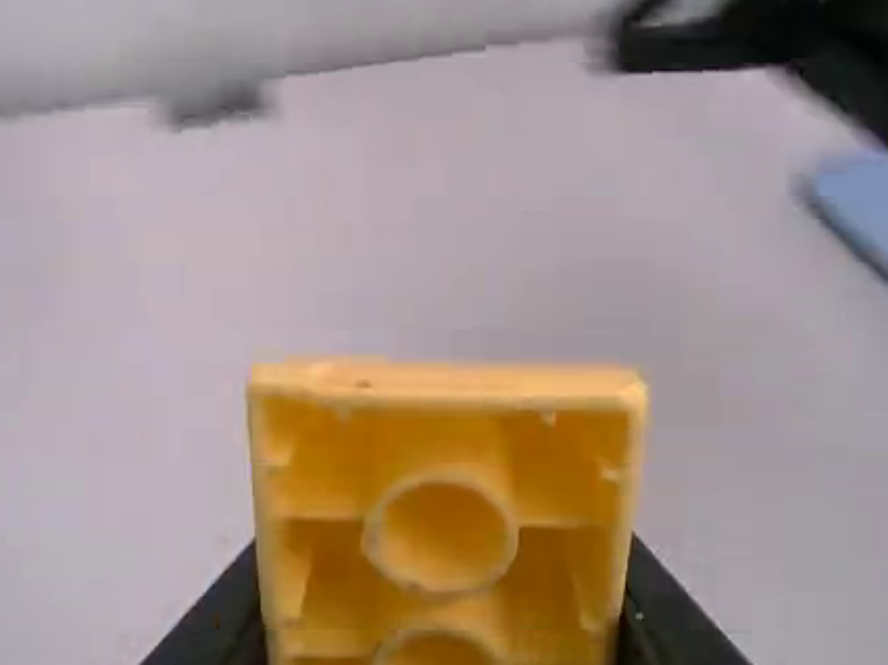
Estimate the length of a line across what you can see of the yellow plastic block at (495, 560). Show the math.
True span: about 3.4 cm
Opposite edges: (257, 560), (628, 560)
Span in the image = 628 - 257 = 371 px
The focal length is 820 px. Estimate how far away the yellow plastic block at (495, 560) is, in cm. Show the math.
Depth = focal length * true span / span in the image = 820 * 3.4 / 371 = 7.5 cm
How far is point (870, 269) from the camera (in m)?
0.561
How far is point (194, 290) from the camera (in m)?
0.383
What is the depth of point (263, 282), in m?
0.398
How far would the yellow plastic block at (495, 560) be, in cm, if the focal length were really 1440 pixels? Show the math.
Depth = focal length * true span / span in the image = 1440 * 3.4 / 371 = 13.2 cm
